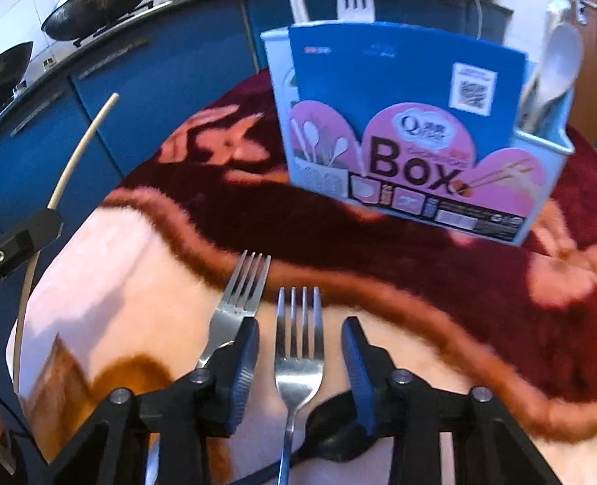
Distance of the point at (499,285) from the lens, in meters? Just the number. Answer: 0.128
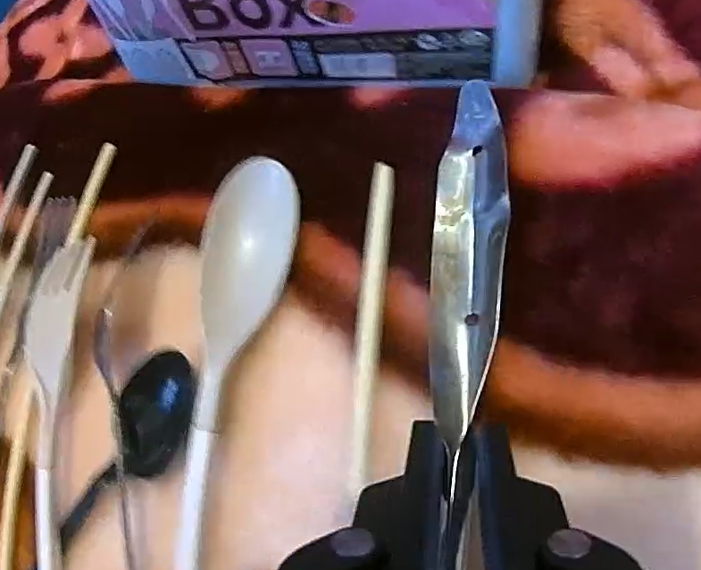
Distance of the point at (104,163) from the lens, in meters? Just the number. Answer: 0.200
